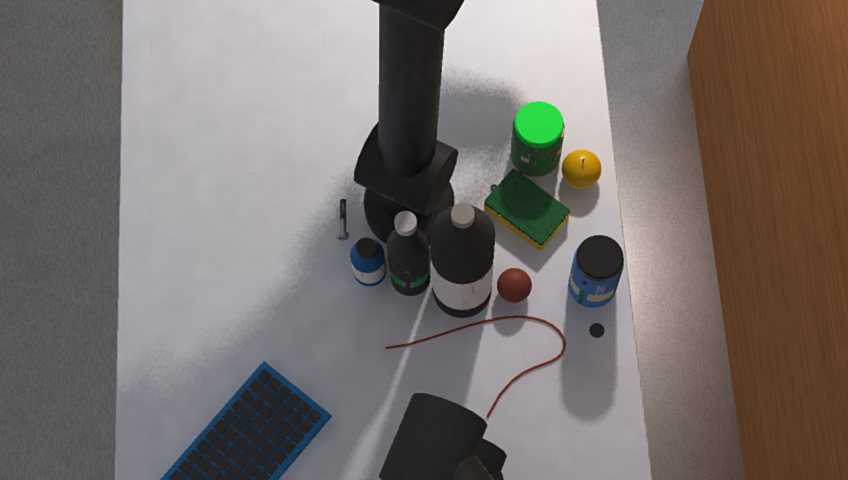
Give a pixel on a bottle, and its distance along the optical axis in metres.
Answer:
(408,256), 2.009 metres

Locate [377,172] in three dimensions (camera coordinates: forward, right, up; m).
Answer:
(2.012, -0.065, 0.094)

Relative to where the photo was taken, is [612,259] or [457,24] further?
[457,24]

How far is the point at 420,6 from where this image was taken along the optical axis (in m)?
1.605

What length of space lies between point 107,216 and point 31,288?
0.224 m

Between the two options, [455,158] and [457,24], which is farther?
[457,24]

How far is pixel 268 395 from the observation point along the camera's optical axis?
2.086m

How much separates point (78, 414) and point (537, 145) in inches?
53.28

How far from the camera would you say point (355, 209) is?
220.4cm

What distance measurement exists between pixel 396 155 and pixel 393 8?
34.2 cm

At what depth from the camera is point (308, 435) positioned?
2.067m

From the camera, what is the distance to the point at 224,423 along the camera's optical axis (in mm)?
2073

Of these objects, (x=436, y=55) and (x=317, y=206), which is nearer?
(x=436, y=55)

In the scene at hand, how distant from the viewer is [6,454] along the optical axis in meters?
2.975

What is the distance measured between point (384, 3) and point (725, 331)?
5.290 ft

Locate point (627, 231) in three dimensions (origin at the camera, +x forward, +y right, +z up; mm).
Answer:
(3117, 440, 18)

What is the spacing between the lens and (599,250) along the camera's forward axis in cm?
203.3

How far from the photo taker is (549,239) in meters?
2.166
